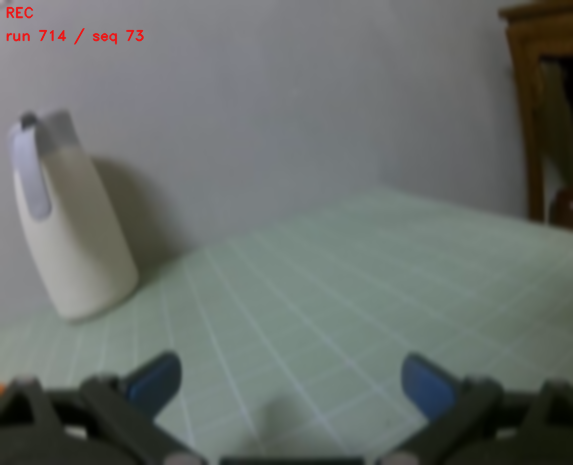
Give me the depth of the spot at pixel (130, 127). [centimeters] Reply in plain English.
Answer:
The spot at pixel (130, 127) sits about 51.1 centimetres away.
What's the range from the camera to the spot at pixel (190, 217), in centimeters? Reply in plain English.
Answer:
It's 56.6 centimetres away.
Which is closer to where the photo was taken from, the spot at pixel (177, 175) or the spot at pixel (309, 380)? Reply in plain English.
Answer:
Looks like the spot at pixel (309, 380).
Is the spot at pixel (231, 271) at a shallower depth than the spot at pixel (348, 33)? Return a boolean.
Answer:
true
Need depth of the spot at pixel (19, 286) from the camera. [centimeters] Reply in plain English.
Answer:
Maybe 48.7 centimetres.
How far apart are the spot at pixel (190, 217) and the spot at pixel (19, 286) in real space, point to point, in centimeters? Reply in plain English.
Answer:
Somewhere around 32.0 centimetres.
